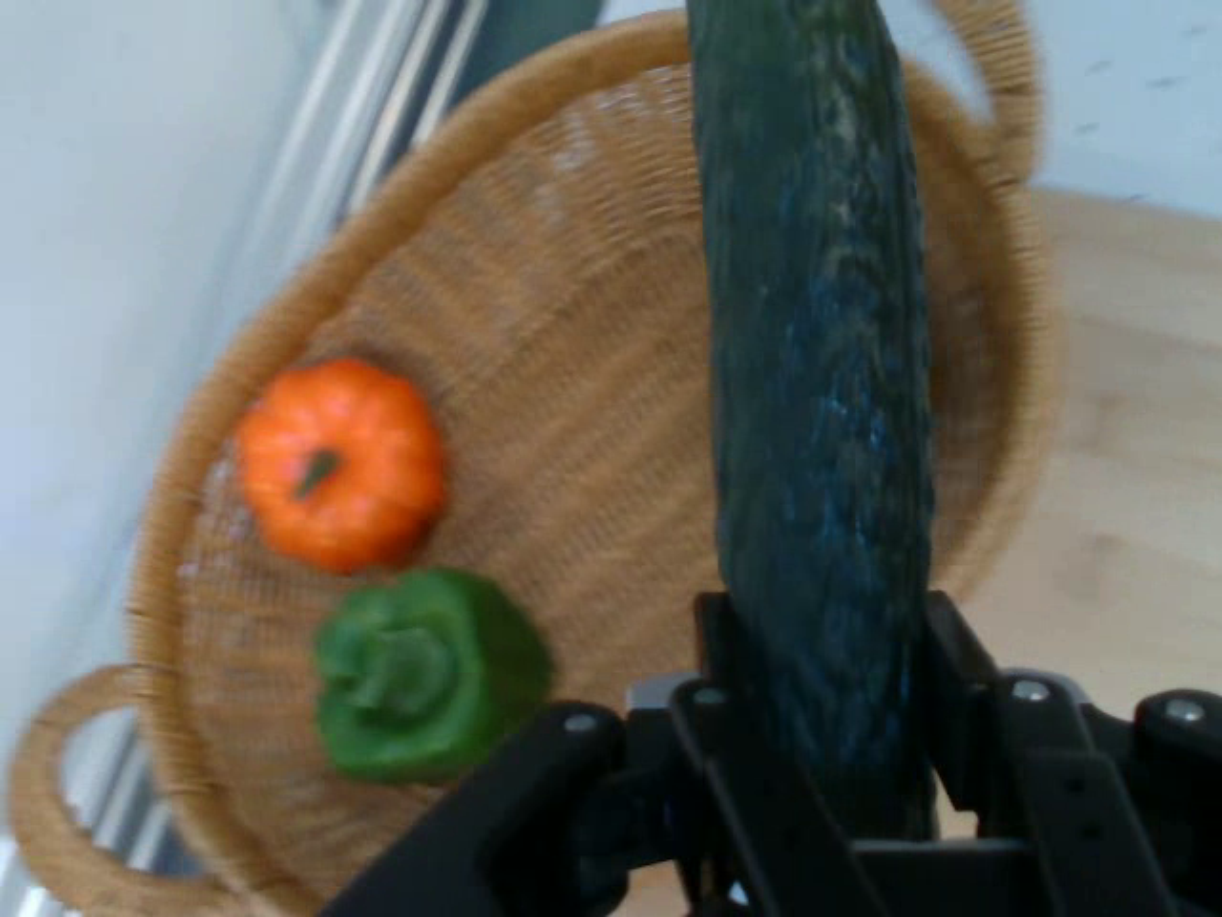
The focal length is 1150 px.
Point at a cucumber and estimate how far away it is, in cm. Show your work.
Position in the image: (812, 362)
Edges: (715, 425), (930, 412)
Size in the image = √((930 - 715)² + (425 - 412)²) = 215 px
Physical size ≈ 3.0 cm
Distance from the camera = focal length · physical size / size in the image = 1150 · 3.0 / 215 = 16.0 cm
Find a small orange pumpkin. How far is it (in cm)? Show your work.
Position in the image: (346, 467)
Edges: (320, 364), (362, 570)
Size in the image = √((362 - 320)² + (570 - 364)²) = 210 px
Physical size ≈ 8.0 cm
Distance from the camera = focal length · physical size / size in the image = 1150 · 8.0 / 210 = 43.8 cm
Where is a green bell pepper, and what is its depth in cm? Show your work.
Position in the image: (421, 673)
Edges: (319, 676), (552, 676)
Size in the image = 552 - 319 = 233 px
Physical size ≈ 8.2 cm
Distance from the camera = focal length · physical size / size in the image = 1150 · 8.2 / 233 = 40.5 cm
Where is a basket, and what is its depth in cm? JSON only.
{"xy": [571, 306], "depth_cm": 47.5}
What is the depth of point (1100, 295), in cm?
40.4
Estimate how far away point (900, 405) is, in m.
0.158
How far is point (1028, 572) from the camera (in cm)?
38.6
